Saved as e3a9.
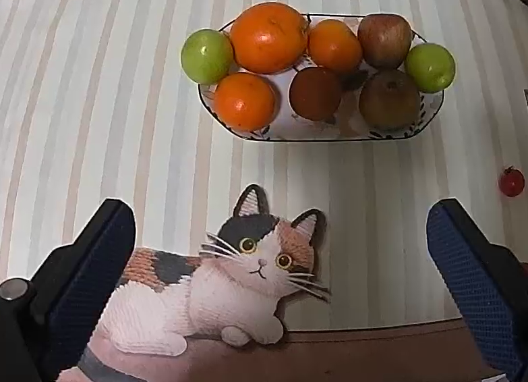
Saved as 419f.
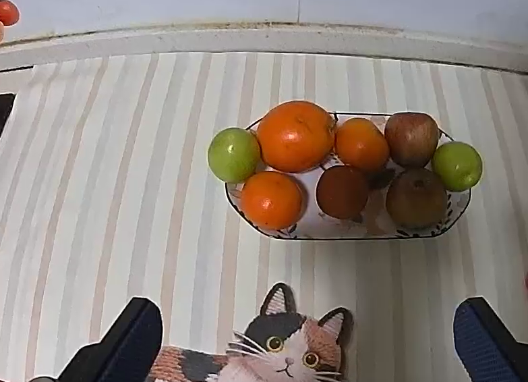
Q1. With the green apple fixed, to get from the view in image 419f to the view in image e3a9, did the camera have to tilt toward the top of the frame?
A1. No.

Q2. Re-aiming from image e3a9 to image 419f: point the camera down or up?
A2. Up.

